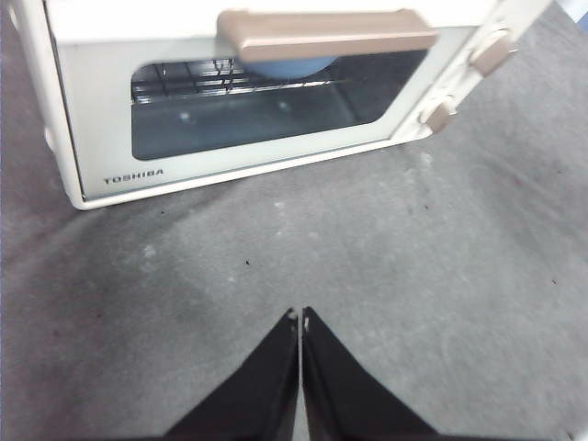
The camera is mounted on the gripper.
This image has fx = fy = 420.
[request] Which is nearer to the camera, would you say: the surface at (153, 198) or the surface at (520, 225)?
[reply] I'd say the surface at (153, 198).
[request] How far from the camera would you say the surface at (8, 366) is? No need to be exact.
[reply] Close to 27 cm.
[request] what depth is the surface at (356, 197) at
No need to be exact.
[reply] Around 43 cm.
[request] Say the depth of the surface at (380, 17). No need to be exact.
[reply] Its depth is about 25 cm.
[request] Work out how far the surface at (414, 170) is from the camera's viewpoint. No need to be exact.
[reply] Maybe 48 cm.
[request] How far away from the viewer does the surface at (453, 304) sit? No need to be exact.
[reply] Around 41 cm.
